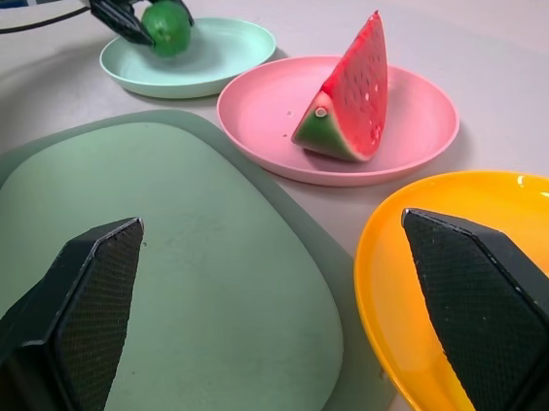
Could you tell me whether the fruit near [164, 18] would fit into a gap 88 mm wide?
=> yes
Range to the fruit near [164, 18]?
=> Close to 391 mm.
